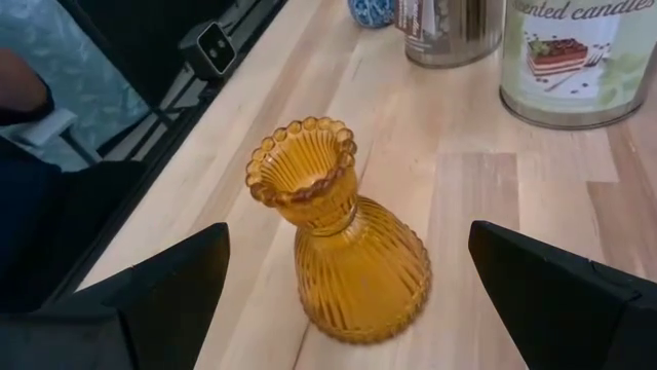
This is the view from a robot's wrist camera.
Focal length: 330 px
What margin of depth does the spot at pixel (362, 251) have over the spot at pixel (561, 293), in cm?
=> 6.3 cm
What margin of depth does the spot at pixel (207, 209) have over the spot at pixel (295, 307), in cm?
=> 7.0 cm
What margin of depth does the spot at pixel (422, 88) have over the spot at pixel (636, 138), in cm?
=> 8.0 cm
